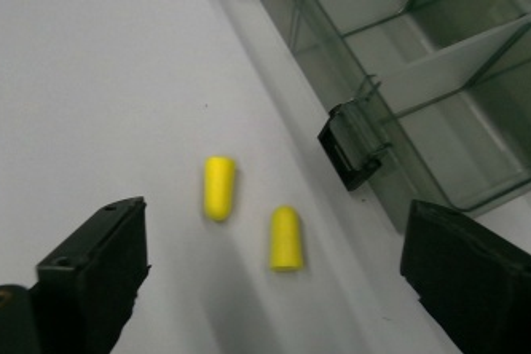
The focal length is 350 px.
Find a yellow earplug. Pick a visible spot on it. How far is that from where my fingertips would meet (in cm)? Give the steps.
Where the fingertips would meet: pixel (267, 211), depth: about 11.2 cm
Yellow earplug: pixel (220, 166), depth: about 13.6 cm
Forward = object depth - fingertip depth = 13.6 - 11.2 = 2.4 cm
Right of the fingertips: about -1.6 cm
Down from the fingertips: about -1.6 cm
Distance = sqrt(forward^2 + right^2 + down^2) = sqrt(2.4^2 + (-1.6)^2 + (-1.6)^2) = 3.3 cm
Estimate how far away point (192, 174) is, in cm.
14.8
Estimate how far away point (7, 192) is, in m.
0.148
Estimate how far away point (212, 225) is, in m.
0.141
